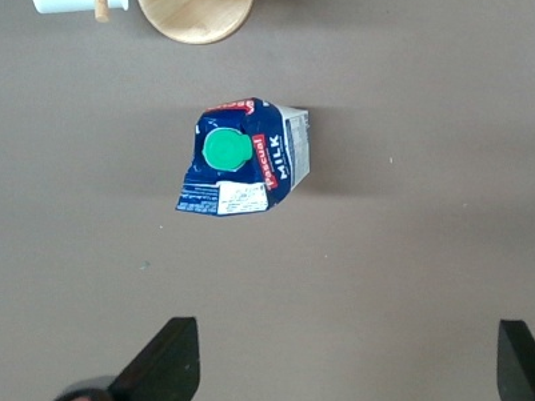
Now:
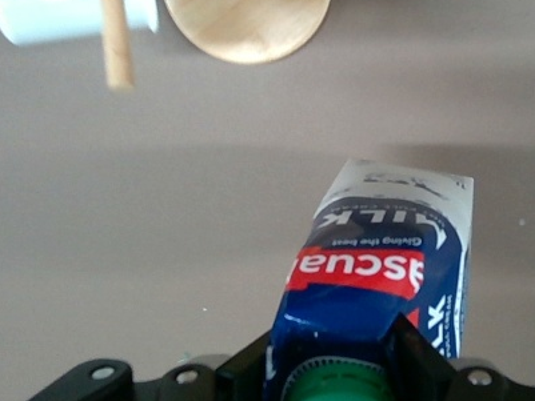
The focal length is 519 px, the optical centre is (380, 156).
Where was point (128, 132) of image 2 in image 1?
[110, 92]
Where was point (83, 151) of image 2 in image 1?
[76, 105]
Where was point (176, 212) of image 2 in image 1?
[142, 151]
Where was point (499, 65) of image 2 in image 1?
[370, 46]
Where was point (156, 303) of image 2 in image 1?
[126, 220]
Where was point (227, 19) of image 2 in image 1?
[180, 12]
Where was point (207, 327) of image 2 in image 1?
[163, 239]
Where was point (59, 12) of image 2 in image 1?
out of view
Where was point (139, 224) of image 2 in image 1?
[115, 160]
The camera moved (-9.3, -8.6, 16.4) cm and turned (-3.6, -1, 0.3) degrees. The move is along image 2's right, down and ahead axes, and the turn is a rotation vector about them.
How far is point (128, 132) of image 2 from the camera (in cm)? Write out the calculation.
Match in image 1: (110, 92)
Lens distortion: small
With the camera's turn undone = (110, 92) rotated by (3.6, 1, -0.3) degrees = (118, 61)
Disparity in y = 61 - 132 = -71 px
Pixels from centre = 61 - 156 = -95 px
Depth = (focal length * move down - pixels from centre * move ahead) / disparity = (519 * (-8.6) - (-95) * 16.4) / (-71) = (-4463.4 - (-1558)) / (-71) = -2905.4 / (-71) = 40.9 cm
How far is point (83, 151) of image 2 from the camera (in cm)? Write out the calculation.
Match in image 1: (76, 105)
Lens distortion: small
With the camera's turn undone = (76, 105) rotated by (3.6, 1, -0.3) degrees = (85, 74)
Disparity in y = 74 - 151 = -77 px
Pixels from centre = 74 - 156 = -82 px
Depth = (focal length * move down - pixels from centre * move ahead) / disparity = (519 * (-8.6) - (-82) * 16.4) / (-77) = (-4463.4 - (-1344.8)) / (-77) = -3118.6 / (-77) = 40.5 cm
